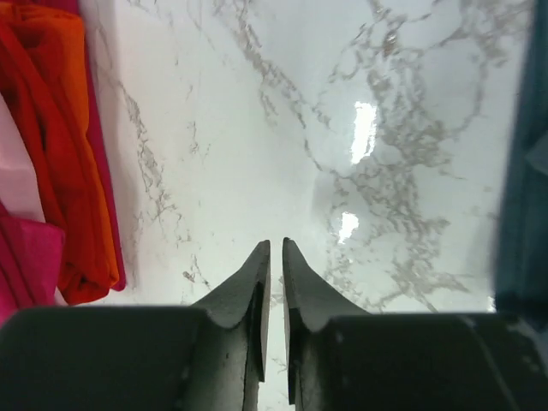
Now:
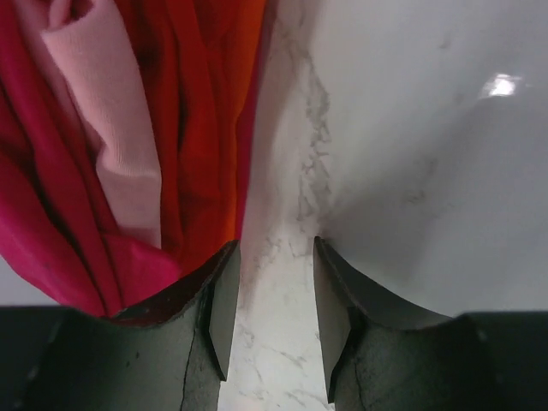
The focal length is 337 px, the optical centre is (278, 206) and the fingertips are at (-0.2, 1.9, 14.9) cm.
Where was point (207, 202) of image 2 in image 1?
[79, 193]
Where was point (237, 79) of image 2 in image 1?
[78, 104]
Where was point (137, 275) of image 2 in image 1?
[28, 247]
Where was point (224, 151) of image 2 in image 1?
[81, 154]
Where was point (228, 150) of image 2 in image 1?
[83, 153]
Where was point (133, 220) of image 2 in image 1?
[19, 205]
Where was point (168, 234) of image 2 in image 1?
[51, 218]
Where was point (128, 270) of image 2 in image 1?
[20, 244]
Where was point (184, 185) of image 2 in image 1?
[55, 180]
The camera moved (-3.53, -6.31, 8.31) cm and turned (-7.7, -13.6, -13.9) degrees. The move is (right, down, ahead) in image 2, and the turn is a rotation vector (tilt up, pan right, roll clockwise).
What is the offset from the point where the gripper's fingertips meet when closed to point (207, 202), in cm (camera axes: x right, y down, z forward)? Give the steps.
Match in image 1: (79, 193)
Lens distortion: small
With the camera's turn undone = (79, 193) rotated by (7.7, 13.6, 13.9) degrees = (185, 116)
Parallax in y = 116 - 202 = -86 px
Pixels from centre = 116 - 206 = -90 px
Depth = (focal length × move down - pixels from centre × move ahead) / parallax = (337 × (-6.31) - (-90) × 8.31) / (-86) = (-2126.47 - (-747.9)) / (-86) = -1378.57 / (-86) = 16.0 cm
Right of the camera = (x - centre x) × depth / focal length = (207 - 278) × 16.0 / 337 = -3.4 cm
Down from the camera = (y - centre y) × depth / focal length = (202 - 206) × 16.0 / 337 = -0.2 cm
Offset = (right, down, depth) - fingertips = (-3.4, -0.2, 16.0) - (-0.2, 1.9, 14.9) = (-3.2, -2.1, 1.1) cm
Would closing now pinch that exact spot? no
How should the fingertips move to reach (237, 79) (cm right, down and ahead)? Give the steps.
Match in image 1: (78, 104)
Lens distortion: small
With the camera's turn undone = (78, 104) rotated by (7.7, 13.6, 13.9) degrees = (199, 30)
Parallax in y = 30 - 79 = -49 px
Pixels from centre = 30 - 206 = -176 px
Depth = (focal length × move down - pixels from centre × move ahead) / parallax = (337 × (-6.31) - (-176) × 8.31) / (-49) = (-2126.47 - (-1462.56)) / (-49) = -663.91 / (-49) = 13.5 cm
Right of the camera = (x - centre x) × depth / focal length = (237 - 278) × 13.5 / 337 = -1.6 cm
Down from the camera = (y - centre y) × depth / focal length = (79 - 206) × 13.5 / 337 = -5.1 cm
Offset = (right, down, depth) - fingertips = (-1.6, -5.1, 13.5) - (-0.2, 1.9, 14.9) = (-1.4, -7.0, -1.4) cm
Would closing now pinch that exact spot? no
